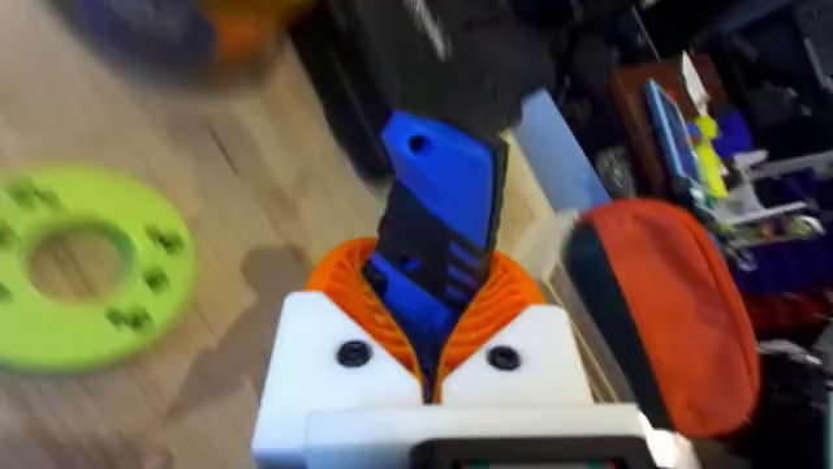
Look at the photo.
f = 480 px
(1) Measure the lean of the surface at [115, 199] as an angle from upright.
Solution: Around 87 degrees.
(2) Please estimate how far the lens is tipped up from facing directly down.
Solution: Around 48 degrees.
